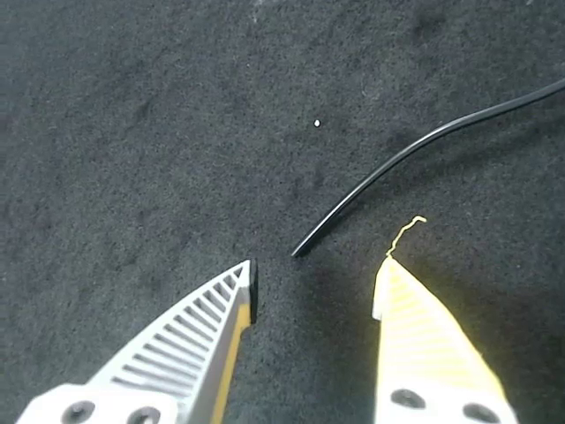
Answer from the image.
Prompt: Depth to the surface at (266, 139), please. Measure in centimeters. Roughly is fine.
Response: roughly 15cm

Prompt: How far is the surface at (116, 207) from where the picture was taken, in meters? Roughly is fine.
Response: roughly 0.16m

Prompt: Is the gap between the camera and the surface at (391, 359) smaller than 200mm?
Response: yes

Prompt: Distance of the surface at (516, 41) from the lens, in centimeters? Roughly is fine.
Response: roughly 14cm

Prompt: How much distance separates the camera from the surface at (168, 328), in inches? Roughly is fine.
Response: roughly 4in

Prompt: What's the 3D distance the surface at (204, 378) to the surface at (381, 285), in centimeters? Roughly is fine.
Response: roughly 6cm

